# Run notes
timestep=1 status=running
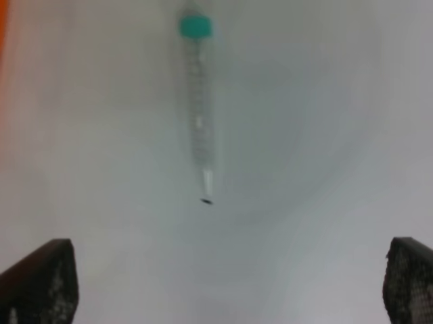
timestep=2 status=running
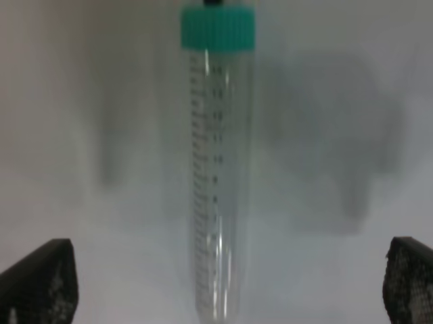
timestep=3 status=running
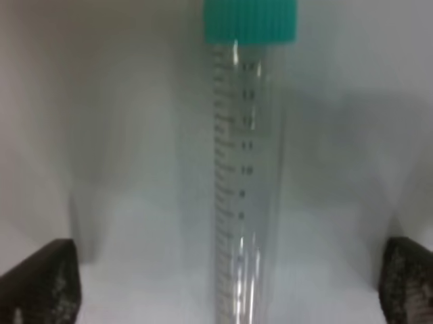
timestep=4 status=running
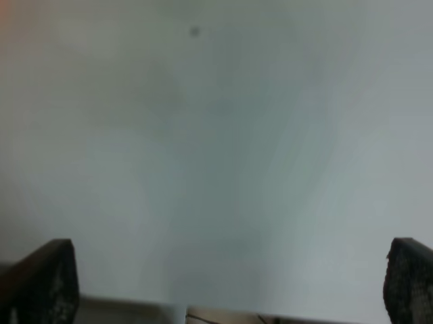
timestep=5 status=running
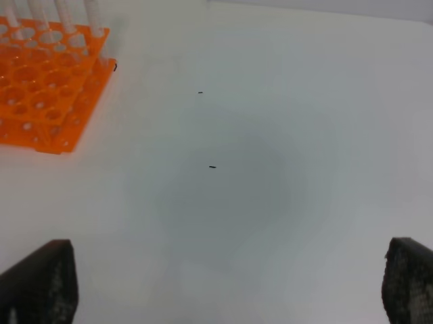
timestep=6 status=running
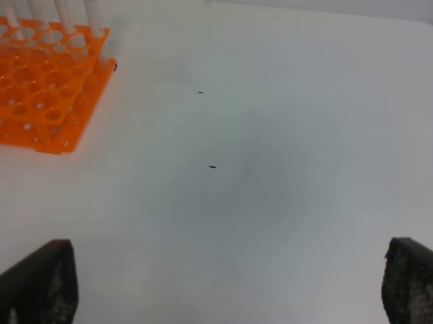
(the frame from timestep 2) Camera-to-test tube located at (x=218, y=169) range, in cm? 13.4cm
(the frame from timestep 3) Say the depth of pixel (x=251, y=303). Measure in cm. 12.6cm
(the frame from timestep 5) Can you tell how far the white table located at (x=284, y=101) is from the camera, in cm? 50.2cm
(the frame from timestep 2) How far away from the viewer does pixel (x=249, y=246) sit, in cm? 15.0cm
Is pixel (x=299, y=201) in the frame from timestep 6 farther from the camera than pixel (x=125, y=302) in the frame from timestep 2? yes
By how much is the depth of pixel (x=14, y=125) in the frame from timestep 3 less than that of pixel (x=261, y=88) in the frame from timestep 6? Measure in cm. 40.3cm
